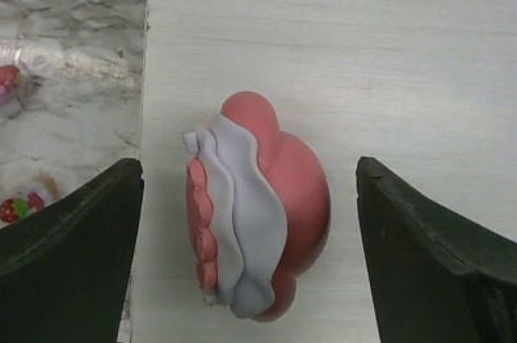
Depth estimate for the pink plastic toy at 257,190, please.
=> 11.8 centimetres.
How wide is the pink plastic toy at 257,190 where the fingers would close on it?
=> 3.5 centimetres.
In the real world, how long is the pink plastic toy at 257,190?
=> 5.6 centimetres.
